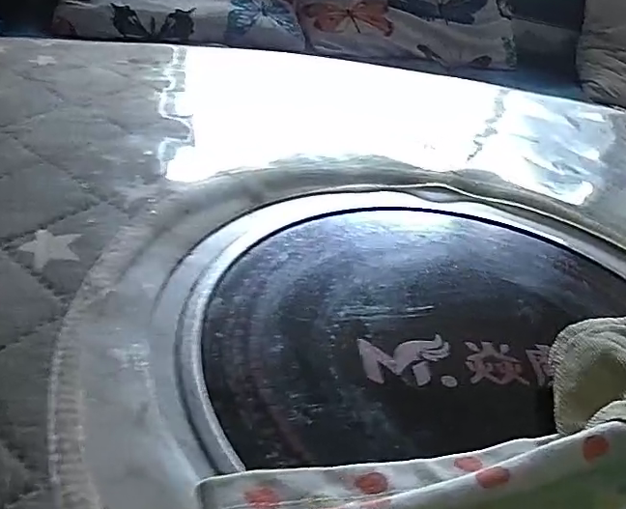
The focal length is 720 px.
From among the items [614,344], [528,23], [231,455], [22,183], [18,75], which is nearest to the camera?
[231,455]

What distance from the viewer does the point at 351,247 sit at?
316 mm

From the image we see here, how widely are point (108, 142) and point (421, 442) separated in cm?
23.5

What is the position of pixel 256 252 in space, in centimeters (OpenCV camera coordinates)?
(-2.3, -0.1, 30.1)

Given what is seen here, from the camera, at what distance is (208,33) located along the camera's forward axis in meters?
1.609

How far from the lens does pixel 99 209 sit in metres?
0.309

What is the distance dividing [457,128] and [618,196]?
0.113m

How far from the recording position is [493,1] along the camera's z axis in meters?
1.848

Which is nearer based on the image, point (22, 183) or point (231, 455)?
point (231, 455)

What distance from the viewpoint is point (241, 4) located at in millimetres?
1671

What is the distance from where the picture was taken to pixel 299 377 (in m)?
0.242

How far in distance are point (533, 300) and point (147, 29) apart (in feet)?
4.811

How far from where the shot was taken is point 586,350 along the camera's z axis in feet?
0.813

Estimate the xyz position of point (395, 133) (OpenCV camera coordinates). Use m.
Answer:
(0.050, -0.075, 0.438)

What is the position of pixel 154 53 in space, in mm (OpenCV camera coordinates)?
(-114, -148, 502)

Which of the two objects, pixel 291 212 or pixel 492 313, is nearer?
pixel 492 313

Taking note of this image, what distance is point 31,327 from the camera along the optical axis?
0.775 feet

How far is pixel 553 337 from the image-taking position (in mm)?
286

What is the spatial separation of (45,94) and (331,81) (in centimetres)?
19.8

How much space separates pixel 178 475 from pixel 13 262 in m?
0.123

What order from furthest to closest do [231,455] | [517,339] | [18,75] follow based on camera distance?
1. [18,75]
2. [517,339]
3. [231,455]

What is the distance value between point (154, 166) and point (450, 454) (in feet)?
0.681

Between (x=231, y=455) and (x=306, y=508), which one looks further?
(x=231, y=455)
